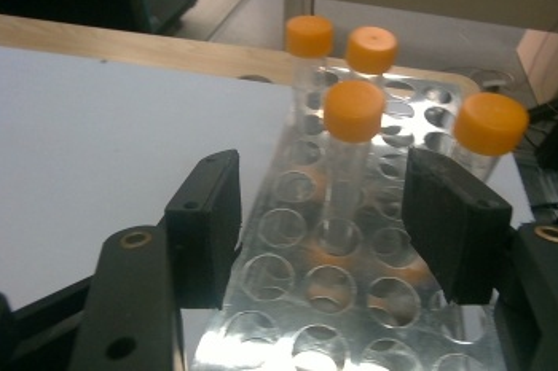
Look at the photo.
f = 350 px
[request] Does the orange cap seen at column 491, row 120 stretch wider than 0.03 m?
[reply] No.
